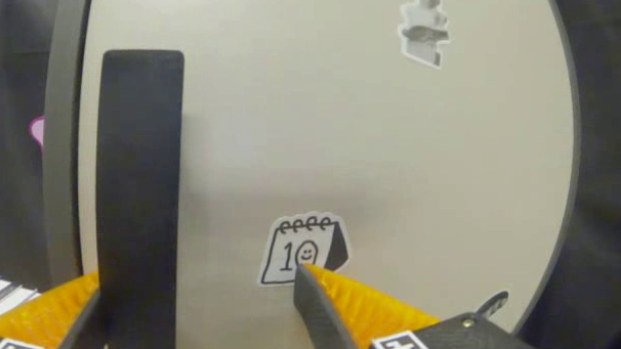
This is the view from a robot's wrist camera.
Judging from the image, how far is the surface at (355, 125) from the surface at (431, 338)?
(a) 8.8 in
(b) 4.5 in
b
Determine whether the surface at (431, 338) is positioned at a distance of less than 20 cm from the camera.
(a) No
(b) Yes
b
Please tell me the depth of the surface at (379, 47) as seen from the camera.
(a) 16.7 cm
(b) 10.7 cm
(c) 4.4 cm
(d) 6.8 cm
a
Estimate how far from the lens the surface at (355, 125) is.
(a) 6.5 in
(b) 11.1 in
a
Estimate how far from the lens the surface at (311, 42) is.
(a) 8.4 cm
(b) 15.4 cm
b
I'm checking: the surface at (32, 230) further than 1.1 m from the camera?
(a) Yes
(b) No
b
